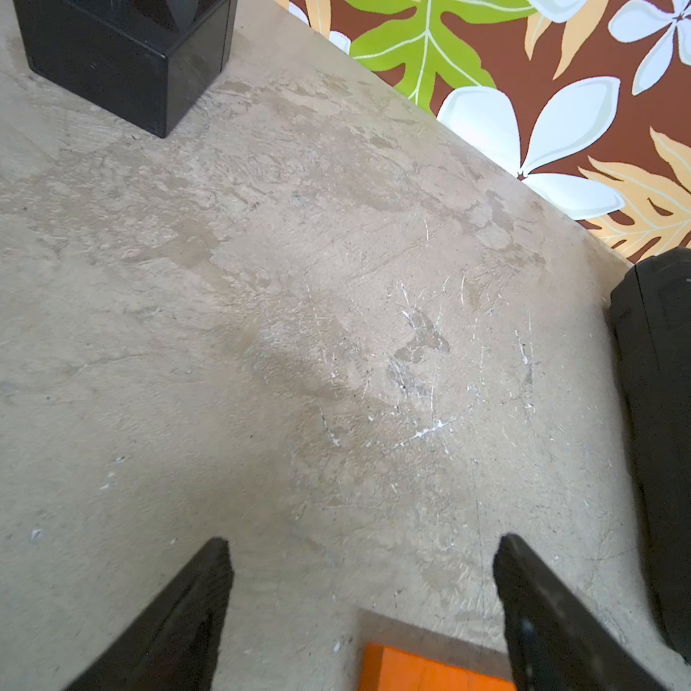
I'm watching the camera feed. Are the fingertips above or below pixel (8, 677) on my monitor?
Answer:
Above.
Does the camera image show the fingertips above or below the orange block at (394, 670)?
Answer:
Above.
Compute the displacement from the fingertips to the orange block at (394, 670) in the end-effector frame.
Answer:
Right 0.9 cm, then down 7.1 cm, then forward 1.0 cm.
